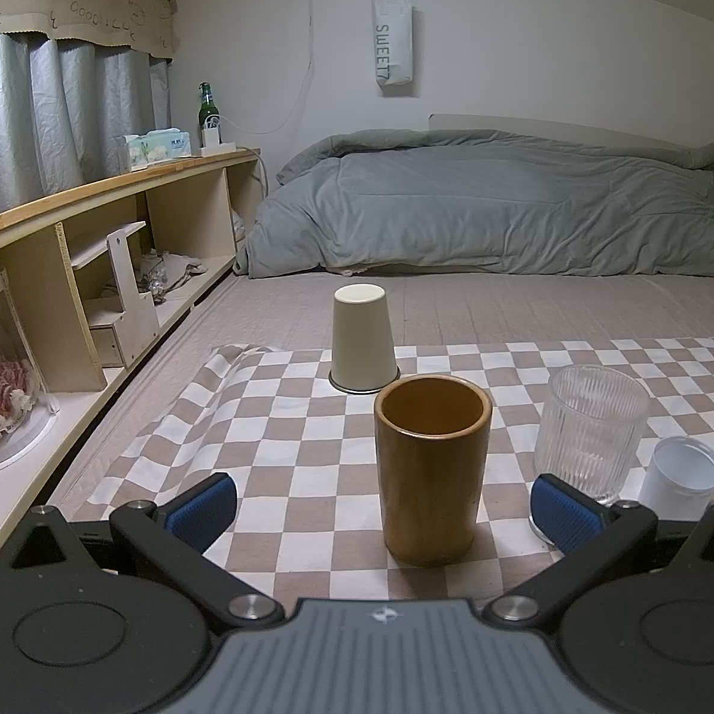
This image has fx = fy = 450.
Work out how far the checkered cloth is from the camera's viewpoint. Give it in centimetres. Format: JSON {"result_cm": 46.0}
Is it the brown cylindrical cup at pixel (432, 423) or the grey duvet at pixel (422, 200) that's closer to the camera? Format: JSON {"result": "brown cylindrical cup"}
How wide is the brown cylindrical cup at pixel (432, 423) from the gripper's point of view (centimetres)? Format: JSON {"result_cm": 6.5}
